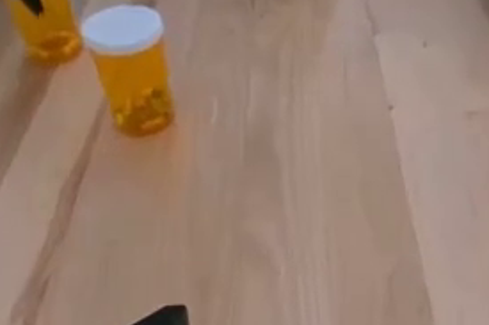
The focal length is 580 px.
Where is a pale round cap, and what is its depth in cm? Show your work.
Position in the image: (123, 29)
Endpoints: (82, 30), (162, 30)
Size in pixels = 162 - 82 = 80 px
Actual size ~ 4.5 cm
Distance from the camera = focal length * actual size / size in pixels = 580 * 4.5 / 80 = 32.6 cm
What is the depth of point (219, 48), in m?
0.427
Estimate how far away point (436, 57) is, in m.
0.418
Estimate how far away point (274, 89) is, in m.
0.392
